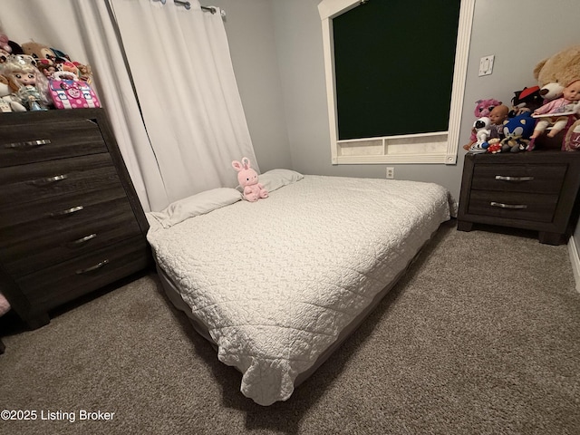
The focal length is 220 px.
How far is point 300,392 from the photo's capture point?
0.83 m

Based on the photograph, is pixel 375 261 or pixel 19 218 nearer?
pixel 375 261

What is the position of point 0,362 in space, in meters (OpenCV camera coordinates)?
(-1.46, 0.73, 1.10)

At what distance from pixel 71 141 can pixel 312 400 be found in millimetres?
1787

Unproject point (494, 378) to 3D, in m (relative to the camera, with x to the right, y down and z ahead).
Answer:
(0.74, 0.58, 0.80)

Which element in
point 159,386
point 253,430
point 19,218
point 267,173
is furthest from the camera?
point 267,173

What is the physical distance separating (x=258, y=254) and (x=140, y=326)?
87 cm

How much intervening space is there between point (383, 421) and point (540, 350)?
2.31 feet

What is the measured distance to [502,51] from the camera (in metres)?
1.47

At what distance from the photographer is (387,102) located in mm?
2039

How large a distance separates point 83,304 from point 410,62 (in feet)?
10.0

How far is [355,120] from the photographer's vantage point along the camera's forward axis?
228 centimetres

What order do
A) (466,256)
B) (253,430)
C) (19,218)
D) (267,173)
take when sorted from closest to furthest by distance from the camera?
(253,430) → (19,218) → (466,256) → (267,173)

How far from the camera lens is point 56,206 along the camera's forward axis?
125cm

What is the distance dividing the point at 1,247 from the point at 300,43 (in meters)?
2.83

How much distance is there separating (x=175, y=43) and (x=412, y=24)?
6.40 ft

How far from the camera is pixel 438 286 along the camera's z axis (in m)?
1.24

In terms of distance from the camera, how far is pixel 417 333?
1.00 m

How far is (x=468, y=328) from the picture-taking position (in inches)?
38.8

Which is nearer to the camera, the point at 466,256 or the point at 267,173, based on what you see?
the point at 466,256

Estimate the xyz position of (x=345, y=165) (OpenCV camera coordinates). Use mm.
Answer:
(636, -595, 2498)

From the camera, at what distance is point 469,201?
163 centimetres

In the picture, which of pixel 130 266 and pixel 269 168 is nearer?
pixel 130 266
